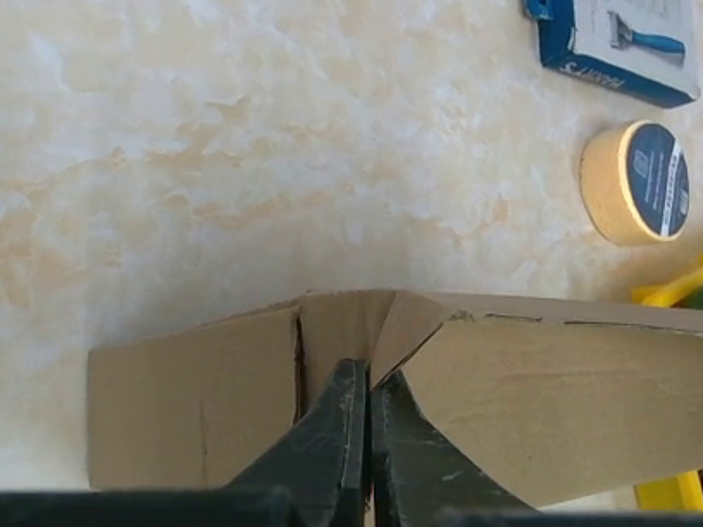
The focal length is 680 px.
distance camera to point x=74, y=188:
32 centimeters.
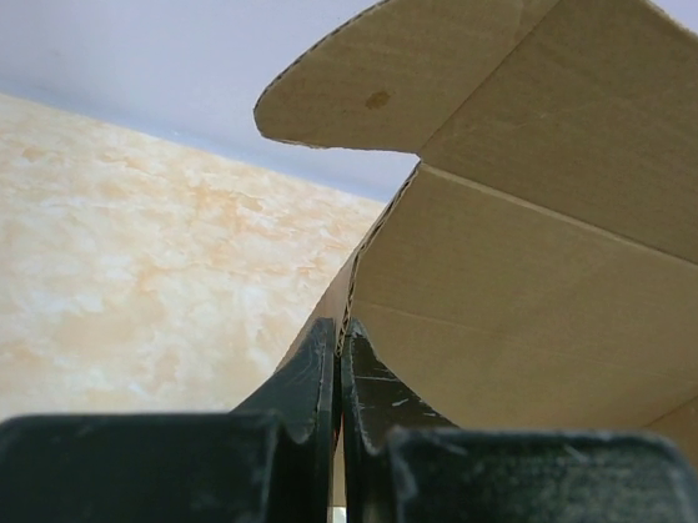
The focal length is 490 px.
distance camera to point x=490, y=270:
17 centimeters.
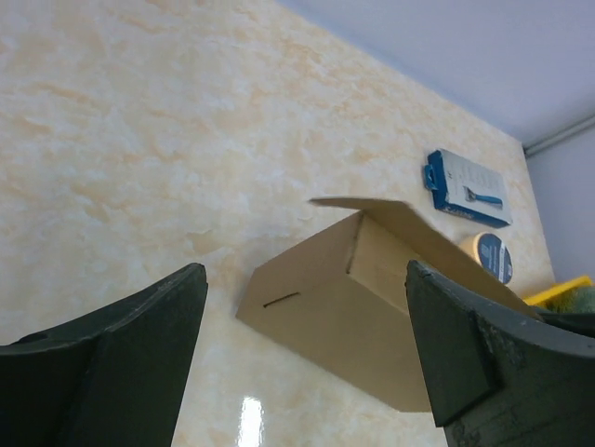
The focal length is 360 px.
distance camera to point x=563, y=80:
78 centimeters.
